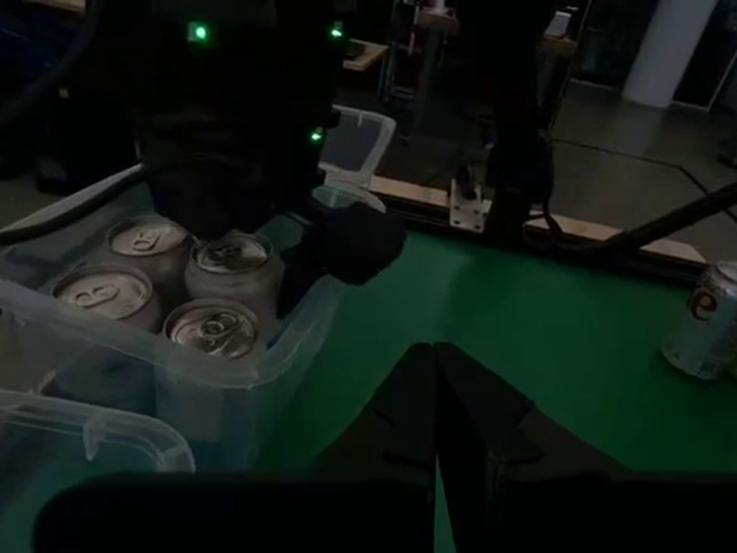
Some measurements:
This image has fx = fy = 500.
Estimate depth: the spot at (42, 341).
About 0.28 meters
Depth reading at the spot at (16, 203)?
About 2.21 meters
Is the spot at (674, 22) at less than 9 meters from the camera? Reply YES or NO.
YES
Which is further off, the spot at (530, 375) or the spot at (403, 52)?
The spot at (403, 52)
